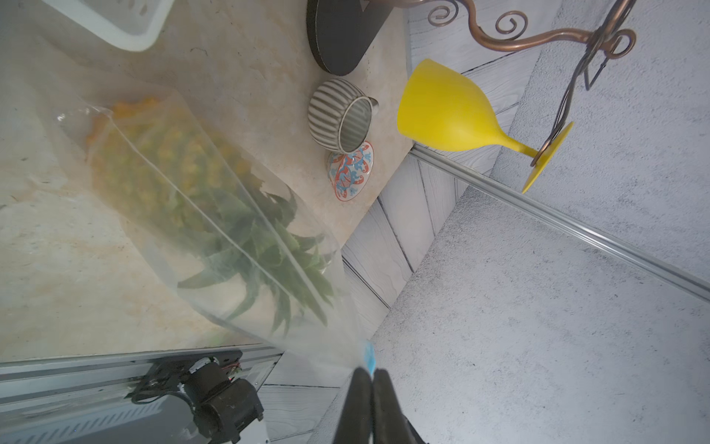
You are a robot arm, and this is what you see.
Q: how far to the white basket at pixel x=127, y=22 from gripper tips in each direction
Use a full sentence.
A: The end effector reaches the white basket with its fingertips after moving 152 millimetres to the left, 130 millimetres up and 139 millimetres forward.
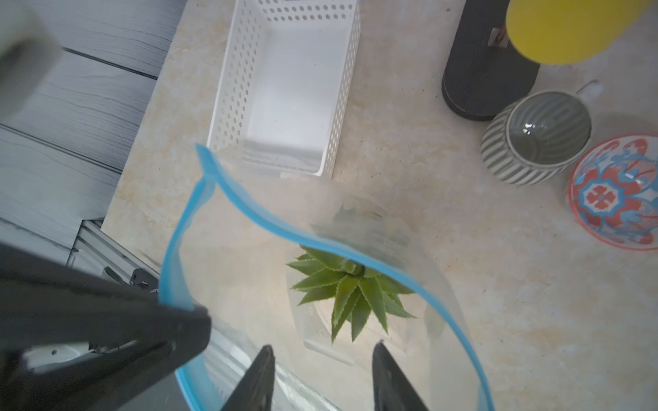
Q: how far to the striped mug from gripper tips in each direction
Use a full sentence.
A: The end effector reaches the striped mug with its fingertips after moving 247 millimetres to the right, 48 millimetres up and 220 millimetres forward.
